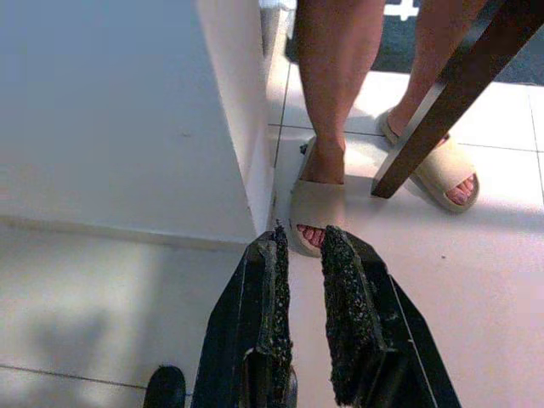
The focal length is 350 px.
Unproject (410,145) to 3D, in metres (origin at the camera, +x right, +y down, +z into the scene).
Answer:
(0.222, -0.085, 0.535)

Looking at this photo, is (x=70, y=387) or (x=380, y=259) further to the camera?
(x=70, y=387)

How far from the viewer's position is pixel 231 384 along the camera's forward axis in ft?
0.205

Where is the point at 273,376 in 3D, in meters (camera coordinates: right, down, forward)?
(0.001, 0.035, 0.068)

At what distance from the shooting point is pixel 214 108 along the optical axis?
0.316m

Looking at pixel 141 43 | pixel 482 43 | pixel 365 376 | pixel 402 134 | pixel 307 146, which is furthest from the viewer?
pixel 307 146

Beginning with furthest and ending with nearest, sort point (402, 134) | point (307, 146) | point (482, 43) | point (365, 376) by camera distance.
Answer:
point (307, 146), point (402, 134), point (482, 43), point (365, 376)

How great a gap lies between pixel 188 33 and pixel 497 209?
0.744 meters

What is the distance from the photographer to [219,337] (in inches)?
2.81

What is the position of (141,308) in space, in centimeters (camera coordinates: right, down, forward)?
(-25.2, 21.3, 67.2)

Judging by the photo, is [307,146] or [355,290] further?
[307,146]

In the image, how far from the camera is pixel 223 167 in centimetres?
42.8

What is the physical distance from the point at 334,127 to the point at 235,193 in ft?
0.768

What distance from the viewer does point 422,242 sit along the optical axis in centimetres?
70.3

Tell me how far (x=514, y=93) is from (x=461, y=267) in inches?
18.77

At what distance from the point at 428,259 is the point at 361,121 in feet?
1.124

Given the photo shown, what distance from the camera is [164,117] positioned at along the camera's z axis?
0.342m

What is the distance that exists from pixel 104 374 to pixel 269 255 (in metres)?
0.702

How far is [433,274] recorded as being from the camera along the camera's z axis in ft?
2.235

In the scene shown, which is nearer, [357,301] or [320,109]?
[357,301]

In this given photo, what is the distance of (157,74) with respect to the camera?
279 mm

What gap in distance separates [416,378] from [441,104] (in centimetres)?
45.5

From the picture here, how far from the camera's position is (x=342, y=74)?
499mm
